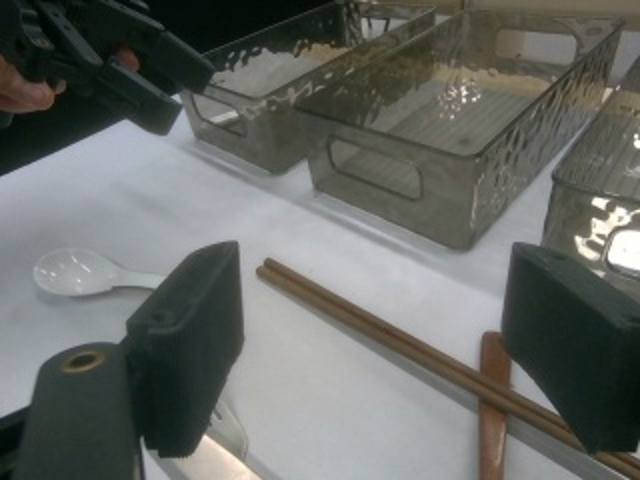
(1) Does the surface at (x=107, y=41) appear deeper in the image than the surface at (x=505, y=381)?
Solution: Yes
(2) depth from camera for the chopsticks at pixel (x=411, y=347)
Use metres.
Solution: 0.238 meters
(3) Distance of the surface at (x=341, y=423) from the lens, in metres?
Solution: 0.222 meters
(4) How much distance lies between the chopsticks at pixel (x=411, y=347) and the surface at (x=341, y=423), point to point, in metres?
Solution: 0.055 meters
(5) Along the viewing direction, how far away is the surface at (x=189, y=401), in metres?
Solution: 0.069 meters
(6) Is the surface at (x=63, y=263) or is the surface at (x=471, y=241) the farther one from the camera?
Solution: The surface at (x=63, y=263)
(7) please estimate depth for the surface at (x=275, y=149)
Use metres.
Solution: 0.388 meters
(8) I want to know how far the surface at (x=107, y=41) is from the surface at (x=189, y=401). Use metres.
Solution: 0.286 meters
